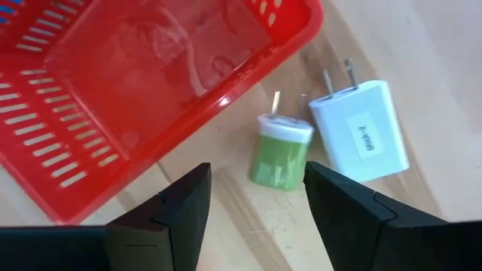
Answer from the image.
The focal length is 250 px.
(1) If the white plug adapter at (x=361, y=130) and the green plug adapter at (x=282, y=155) traded places, would the white plug adapter at (x=361, y=130) then be on the right or left of the green plug adapter at (x=282, y=155) in the photo?
Solution: Left
(2) Passing an item from the spot of the white plug adapter at (x=361, y=130) to the spot of the green plug adapter at (x=282, y=155), which image direction does it move: right or left?
Solution: Left
